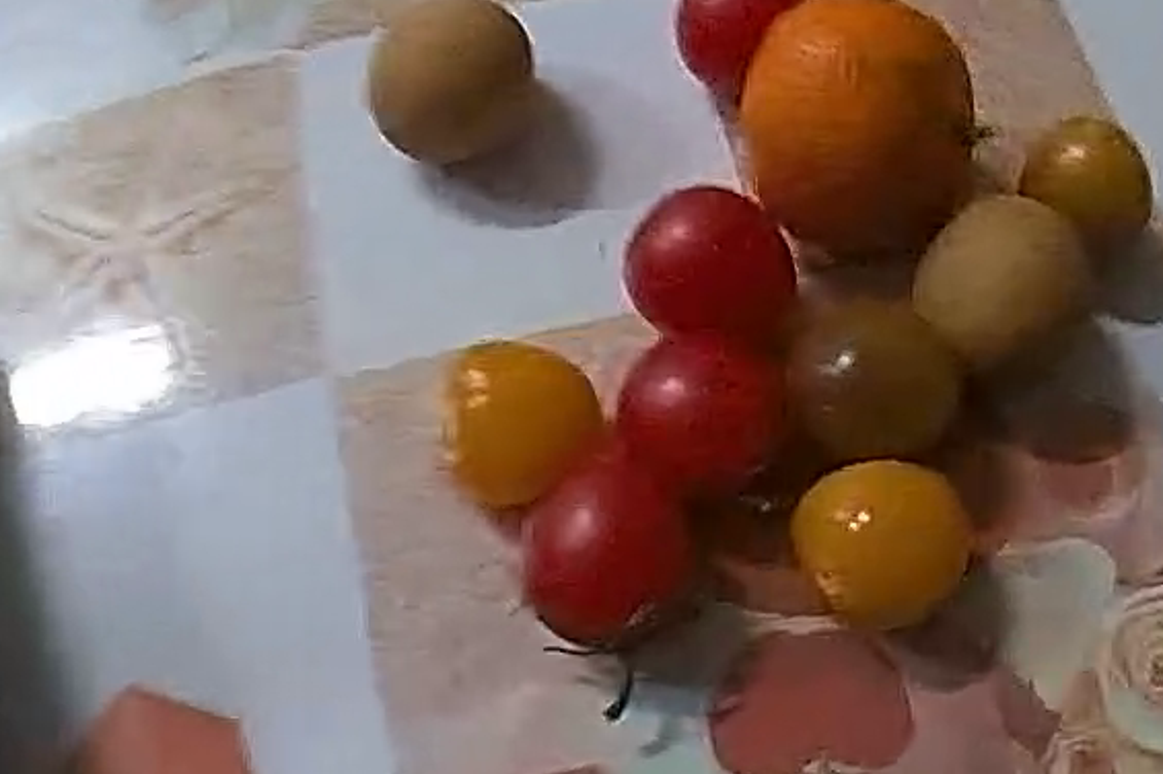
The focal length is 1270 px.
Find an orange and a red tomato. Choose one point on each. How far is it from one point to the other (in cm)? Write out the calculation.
Orange: pixel (855, 118), depth: about 15.8 cm
Red tomato: pixel (705, 266), depth: about 16.6 cm
Difference in the image plane: about 2.7 cm
Depth difference = 16.6 - 15.8 = 0.8 cm
Distance = sqrt(difference in the image plane^2 + depth difference^2) = sqrt(2.7^2 + 0.8^2) = 2.8 cm
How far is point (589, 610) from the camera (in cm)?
15.3
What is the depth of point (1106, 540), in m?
0.175
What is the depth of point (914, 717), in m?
0.167
